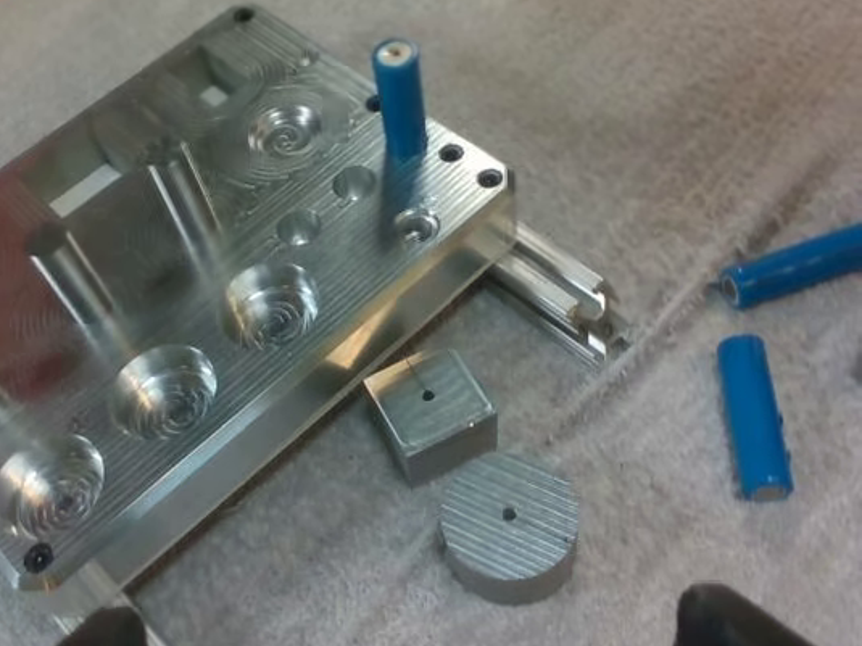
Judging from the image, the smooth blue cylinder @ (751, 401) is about 7 cm long.
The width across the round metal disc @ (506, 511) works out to 5 cm.
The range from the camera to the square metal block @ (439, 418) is 38 cm.
